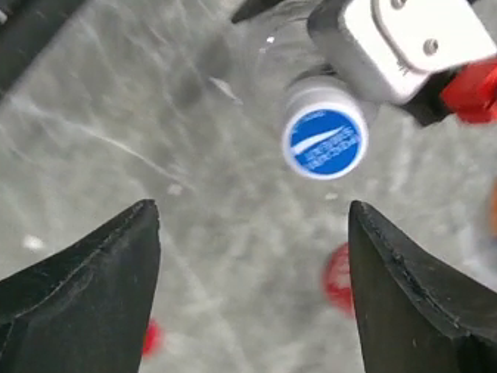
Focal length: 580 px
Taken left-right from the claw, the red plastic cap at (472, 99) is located 6.9 cm to the right.
